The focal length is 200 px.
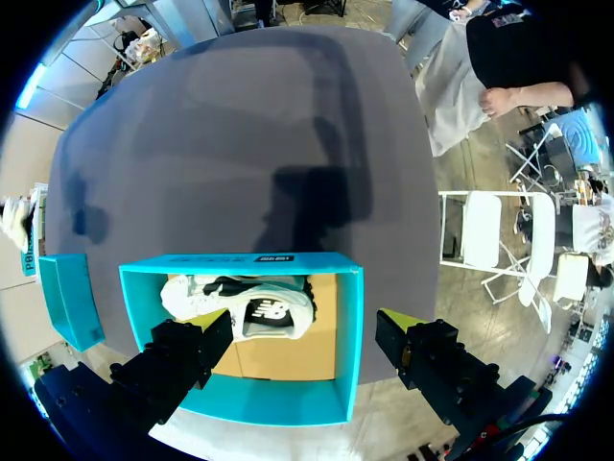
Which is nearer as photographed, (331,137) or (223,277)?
(223,277)

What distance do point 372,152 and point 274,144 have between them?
0.636 feet

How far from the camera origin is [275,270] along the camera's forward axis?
22.9cm

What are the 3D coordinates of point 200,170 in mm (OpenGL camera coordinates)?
(-213, 132, -359)

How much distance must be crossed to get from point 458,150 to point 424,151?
1.32m

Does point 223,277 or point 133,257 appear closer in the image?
point 223,277

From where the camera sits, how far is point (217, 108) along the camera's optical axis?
35.5cm

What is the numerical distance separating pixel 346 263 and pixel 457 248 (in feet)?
4.52

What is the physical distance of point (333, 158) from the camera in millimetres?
365

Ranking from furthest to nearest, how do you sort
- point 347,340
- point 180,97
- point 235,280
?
point 180,97 → point 235,280 → point 347,340

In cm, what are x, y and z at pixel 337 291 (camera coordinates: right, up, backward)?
(5.9, -10.5, -36.8)

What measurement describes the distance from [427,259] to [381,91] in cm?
39.6

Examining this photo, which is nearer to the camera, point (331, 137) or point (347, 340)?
point (347, 340)

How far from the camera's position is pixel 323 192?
1.204 ft

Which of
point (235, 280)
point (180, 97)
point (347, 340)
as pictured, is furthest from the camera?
point (180, 97)

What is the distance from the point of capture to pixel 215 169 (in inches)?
14.18

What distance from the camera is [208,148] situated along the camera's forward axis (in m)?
0.36

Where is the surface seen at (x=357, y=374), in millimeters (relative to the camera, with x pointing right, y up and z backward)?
(74, -199, -235)

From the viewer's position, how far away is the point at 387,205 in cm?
37.1

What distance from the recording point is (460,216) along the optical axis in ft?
3.80

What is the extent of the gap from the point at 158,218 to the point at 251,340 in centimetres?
33.0

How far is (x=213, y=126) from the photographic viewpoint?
1.169 feet

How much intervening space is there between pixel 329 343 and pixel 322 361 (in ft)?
0.16
